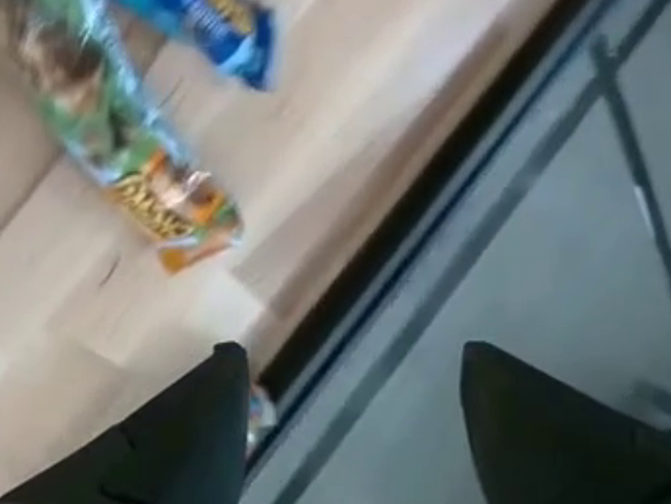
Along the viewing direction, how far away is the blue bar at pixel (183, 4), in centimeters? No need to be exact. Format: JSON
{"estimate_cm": 19}

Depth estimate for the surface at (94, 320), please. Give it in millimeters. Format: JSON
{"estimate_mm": 232}

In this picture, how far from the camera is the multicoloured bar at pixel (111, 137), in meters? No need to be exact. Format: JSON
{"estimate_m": 0.19}

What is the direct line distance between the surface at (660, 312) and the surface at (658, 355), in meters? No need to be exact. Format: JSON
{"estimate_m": 0.24}

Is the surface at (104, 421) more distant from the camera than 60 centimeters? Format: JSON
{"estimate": false}

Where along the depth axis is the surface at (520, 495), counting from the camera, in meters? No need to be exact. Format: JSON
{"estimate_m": 0.09}

